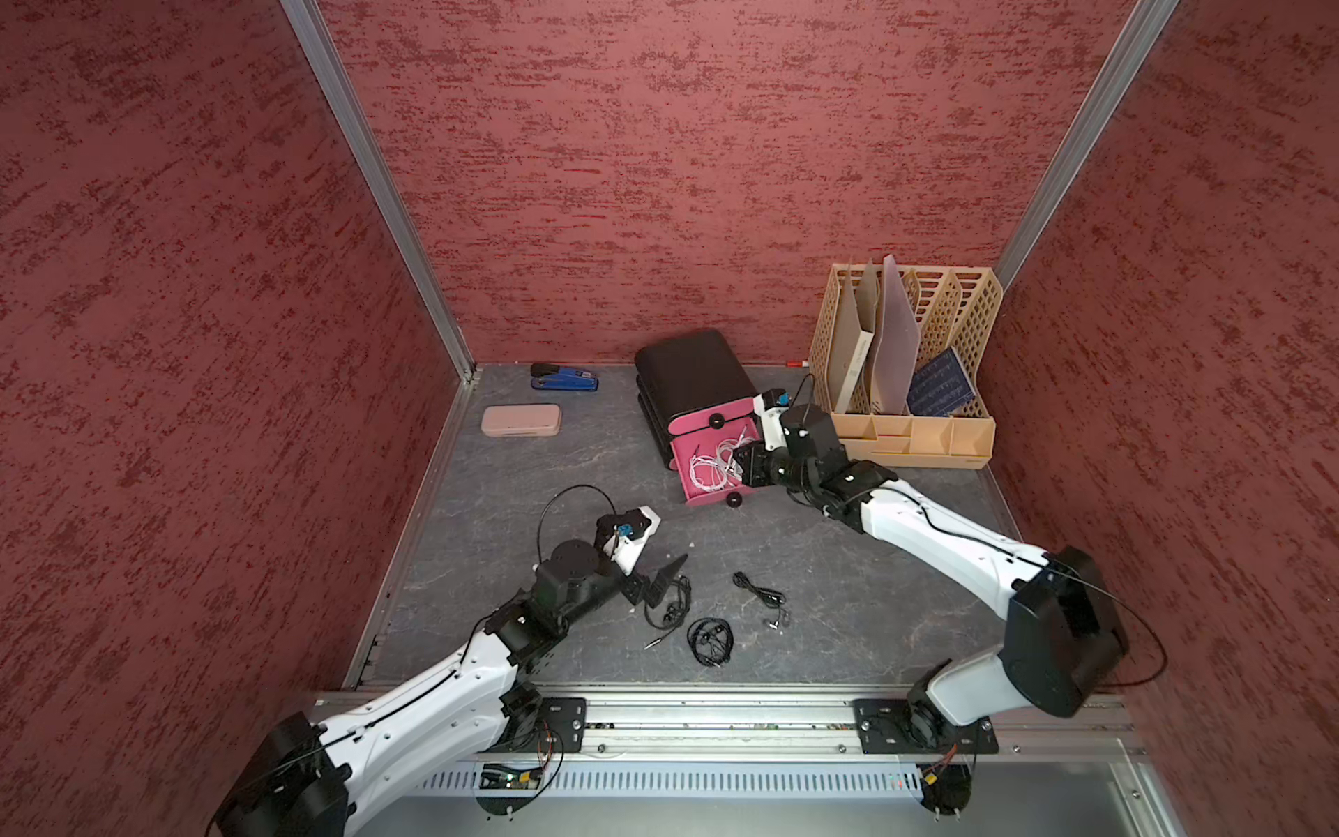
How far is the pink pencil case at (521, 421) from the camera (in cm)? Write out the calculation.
Physical span ≈ 17.9 cm
Opposite edges: (480, 421), (562, 421)
Span in the image = 562 - 480 = 82 px
Focal length ≈ 510 px
Distance from the camera = focal length × physical span / span in the image = 510 × 17.9 / 82 = 111.3 cm
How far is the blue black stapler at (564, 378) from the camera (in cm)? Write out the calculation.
Physical span ≈ 16.1 cm
Opposite edges: (530, 376), (599, 381)
Span in the image = √((599 - 530)² + (381 - 376)²) = 69 px
Distance from the camera = focal length × physical span / span in the image = 510 × 16.1 / 69 = 119.0 cm
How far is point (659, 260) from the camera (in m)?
1.040
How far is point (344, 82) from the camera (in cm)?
78.0
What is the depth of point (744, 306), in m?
1.135
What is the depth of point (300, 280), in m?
0.733
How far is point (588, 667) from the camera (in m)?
0.811
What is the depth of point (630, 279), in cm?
107.7
